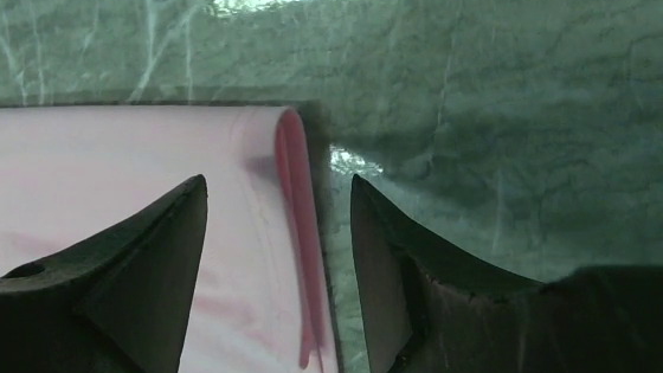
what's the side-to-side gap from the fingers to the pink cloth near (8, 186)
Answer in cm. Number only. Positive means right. -17.2
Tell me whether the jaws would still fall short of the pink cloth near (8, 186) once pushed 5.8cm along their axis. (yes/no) yes
